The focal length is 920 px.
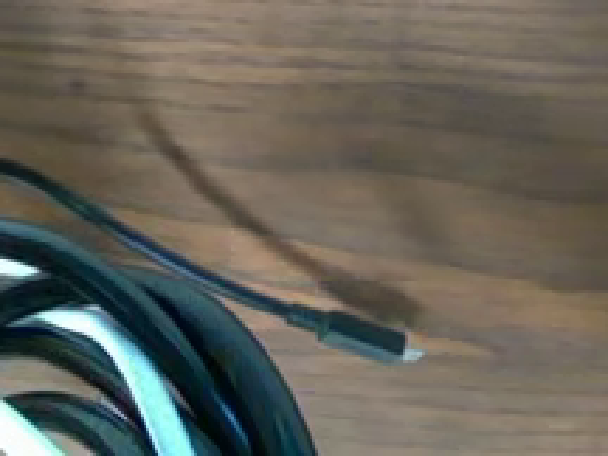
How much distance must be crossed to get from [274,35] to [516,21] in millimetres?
72

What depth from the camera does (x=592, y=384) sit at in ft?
0.83

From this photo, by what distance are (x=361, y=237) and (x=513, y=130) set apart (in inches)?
2.16

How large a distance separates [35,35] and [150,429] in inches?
8.72

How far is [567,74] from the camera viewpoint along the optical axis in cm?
28.0

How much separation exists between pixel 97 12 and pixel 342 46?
77 mm

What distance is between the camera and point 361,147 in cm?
27.5

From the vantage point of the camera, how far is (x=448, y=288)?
26.3 cm

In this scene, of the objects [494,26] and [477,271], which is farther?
[494,26]

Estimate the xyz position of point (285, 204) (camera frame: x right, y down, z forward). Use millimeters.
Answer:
(-6, -6, 271)

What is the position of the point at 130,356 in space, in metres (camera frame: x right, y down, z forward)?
(-0.019, 0.014, 0.099)

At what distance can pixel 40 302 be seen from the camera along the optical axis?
0.354 ft

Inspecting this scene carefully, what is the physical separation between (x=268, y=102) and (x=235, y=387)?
189 mm

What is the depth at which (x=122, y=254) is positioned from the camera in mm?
268

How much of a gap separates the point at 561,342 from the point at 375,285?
5.4 cm

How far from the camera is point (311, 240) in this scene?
268 millimetres

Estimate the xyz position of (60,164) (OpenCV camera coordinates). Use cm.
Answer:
(-7.4, -1.9, 27.6)

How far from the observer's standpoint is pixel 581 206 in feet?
0.88

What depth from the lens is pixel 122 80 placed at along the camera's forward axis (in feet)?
0.93
